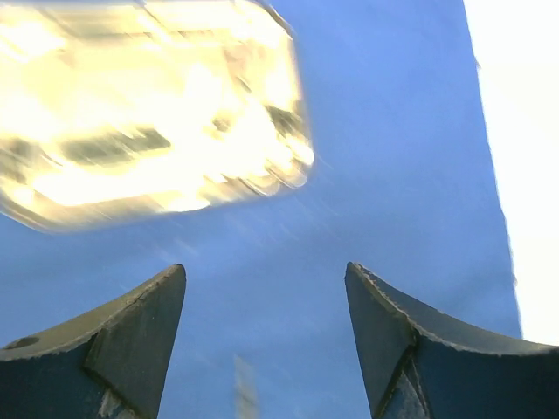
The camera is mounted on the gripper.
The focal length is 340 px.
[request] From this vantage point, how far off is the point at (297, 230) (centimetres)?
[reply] Its depth is about 32 centimetres.
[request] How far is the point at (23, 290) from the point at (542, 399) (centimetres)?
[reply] Roughly 31 centimetres in a straight line.
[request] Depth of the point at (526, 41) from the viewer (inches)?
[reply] Approximately 16 inches.
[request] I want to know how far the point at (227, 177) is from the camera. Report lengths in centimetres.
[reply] Estimated at 30 centimetres.
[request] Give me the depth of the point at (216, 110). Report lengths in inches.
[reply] Roughly 12 inches.
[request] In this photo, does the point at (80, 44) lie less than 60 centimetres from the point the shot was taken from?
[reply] yes
